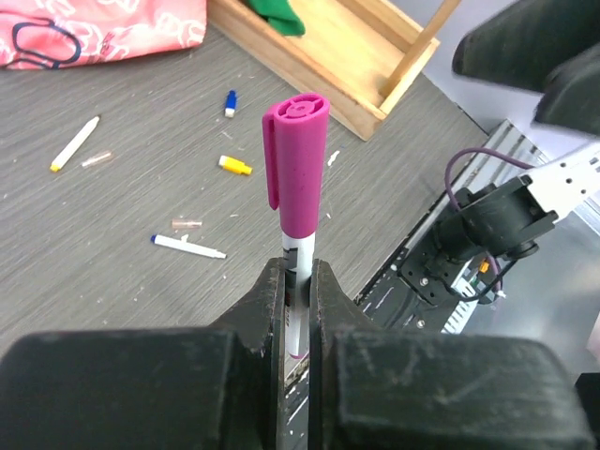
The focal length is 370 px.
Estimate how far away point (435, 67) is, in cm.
67.4
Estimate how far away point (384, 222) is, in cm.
51.2
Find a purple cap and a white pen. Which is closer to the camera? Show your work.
Purple cap: pixel (294, 124), depth ~ 7.5 cm
White pen: pixel (84, 133), depth ~ 41.9 cm
Comparison: 7.5 < 41.9
Closer: purple cap
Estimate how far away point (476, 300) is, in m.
0.510
